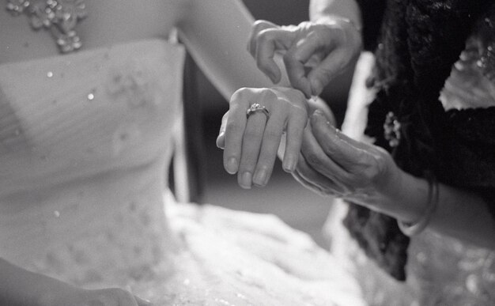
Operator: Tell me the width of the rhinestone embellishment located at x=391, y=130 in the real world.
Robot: Something like 1.6 centimetres.
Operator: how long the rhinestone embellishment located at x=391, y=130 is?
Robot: It comes to about 3.6 centimetres.
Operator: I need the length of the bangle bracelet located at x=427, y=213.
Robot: I'd say 6.1 centimetres.
